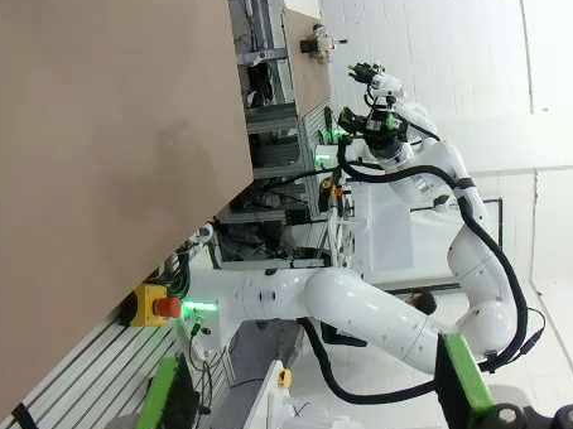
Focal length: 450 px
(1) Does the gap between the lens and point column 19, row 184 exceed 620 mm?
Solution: no
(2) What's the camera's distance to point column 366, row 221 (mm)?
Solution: ~3039 mm
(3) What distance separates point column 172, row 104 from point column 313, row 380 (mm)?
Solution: ~3288 mm
